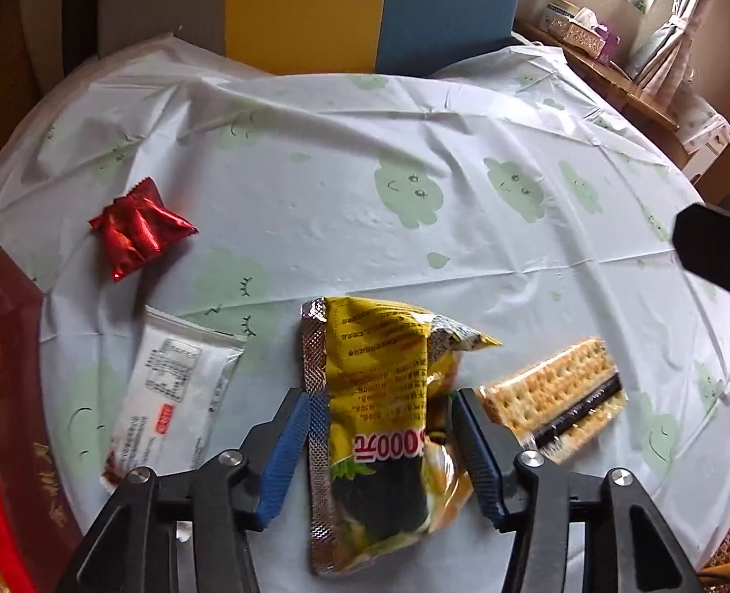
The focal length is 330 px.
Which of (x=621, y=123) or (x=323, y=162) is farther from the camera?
(x=621, y=123)

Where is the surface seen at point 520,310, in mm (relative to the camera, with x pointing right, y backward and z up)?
(88, -170, -8)

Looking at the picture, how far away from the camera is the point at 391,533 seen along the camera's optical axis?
0.284 feet

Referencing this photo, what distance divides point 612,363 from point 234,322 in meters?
0.20

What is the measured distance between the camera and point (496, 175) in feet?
0.75

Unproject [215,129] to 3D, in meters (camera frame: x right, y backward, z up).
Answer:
(-0.119, -0.212, 0.132)

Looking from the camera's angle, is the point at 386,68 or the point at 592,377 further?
the point at 386,68

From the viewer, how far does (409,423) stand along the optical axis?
9.7 centimetres

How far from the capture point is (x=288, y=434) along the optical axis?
9.0 cm

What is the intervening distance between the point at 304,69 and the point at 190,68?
0.41 meters

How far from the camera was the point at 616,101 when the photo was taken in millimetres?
573

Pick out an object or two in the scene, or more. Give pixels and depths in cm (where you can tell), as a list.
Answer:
- cloud-print tablecloth [440, 162]: 22.3 cm
- clear cracker pack [557, 393]
- yellow snack packet [382, 373]: 10.7 cm
- dark red box [7, 414]
- white packet [176, 393]: 11.2 cm
- red foil packet [140, 227]: 14.4 cm

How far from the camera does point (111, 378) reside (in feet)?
0.41

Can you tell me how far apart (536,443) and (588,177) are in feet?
0.95

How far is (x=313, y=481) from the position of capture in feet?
0.36

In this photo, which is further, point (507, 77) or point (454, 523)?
point (507, 77)

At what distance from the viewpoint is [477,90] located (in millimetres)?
311

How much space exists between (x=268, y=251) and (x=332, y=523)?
132 mm
